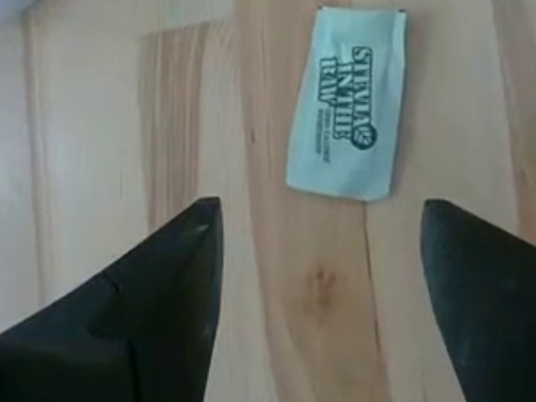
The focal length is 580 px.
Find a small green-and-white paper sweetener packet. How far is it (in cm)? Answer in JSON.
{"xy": [347, 117], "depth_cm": 19.0}
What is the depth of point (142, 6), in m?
0.23
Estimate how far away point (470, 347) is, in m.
0.09
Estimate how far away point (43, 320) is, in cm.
6.3
